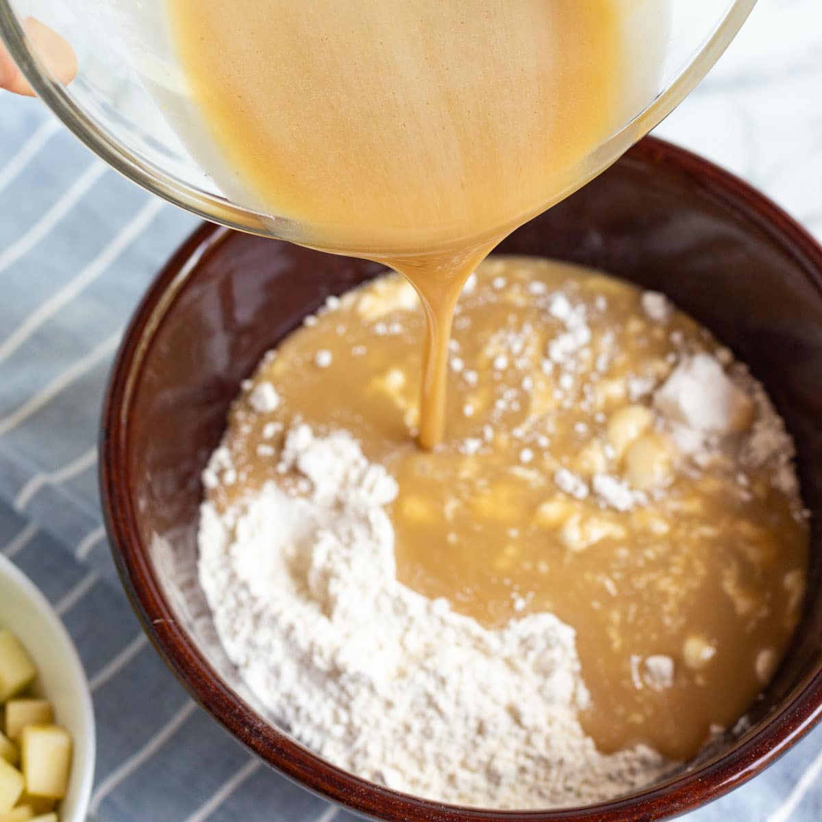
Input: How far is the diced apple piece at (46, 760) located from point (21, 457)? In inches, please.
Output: About 3.9 in.
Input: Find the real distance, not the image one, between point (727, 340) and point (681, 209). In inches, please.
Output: About 1.8 in.
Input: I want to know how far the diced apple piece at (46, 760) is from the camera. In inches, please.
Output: About 16.1 in.
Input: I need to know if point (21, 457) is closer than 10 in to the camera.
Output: No.
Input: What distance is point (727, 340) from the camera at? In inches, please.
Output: About 18.6 in.
